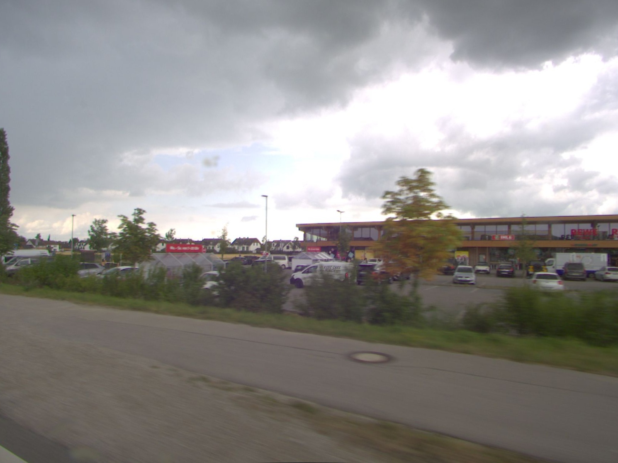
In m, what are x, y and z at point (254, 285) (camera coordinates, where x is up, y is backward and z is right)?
(-1.80, -13.02, -1.88)

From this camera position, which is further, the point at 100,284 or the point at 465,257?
the point at 465,257

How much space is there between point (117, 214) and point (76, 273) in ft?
13.1

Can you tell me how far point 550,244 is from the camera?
55.0 metres

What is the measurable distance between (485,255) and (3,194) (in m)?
69.3

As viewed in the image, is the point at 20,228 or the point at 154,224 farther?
the point at 20,228

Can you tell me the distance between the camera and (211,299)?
14112mm

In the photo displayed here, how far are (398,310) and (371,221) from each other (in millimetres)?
63653

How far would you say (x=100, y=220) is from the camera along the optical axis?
6086 cm

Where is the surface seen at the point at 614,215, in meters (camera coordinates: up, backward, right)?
(2.29, -56.45, 44.84)

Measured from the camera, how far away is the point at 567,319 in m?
8.51

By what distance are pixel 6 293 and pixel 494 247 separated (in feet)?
200

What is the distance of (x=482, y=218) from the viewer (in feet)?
214

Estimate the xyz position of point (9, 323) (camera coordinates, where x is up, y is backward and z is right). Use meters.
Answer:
(-1.89, -7.97, -6.40)

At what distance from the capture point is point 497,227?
6639cm

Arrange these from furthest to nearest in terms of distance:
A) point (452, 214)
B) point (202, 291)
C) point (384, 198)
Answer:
point (202, 291)
point (384, 198)
point (452, 214)

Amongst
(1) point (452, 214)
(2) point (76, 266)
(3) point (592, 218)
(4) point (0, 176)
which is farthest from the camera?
(3) point (592, 218)

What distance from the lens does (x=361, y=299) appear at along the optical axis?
37.4 feet

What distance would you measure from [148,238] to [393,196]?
13.0 metres

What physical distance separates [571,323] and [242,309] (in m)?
9.32

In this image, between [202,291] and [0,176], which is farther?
[0,176]

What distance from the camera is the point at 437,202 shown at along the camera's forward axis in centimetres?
1283

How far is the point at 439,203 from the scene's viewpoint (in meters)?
12.7
